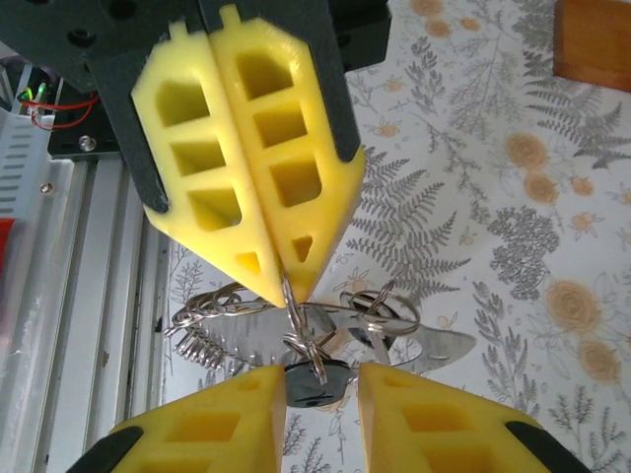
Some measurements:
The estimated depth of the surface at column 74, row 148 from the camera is 32.9 cm.
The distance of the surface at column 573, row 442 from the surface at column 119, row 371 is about 31.3 cm.
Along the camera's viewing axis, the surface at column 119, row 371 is 26.5 cm out.
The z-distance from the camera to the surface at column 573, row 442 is 25.5 cm.
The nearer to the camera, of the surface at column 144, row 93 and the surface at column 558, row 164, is the surface at column 144, row 93.
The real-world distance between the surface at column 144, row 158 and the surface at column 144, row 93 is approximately 1.4 cm.
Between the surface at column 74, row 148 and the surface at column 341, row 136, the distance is 33.0 cm.
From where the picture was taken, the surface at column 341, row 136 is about 8.5 cm away.
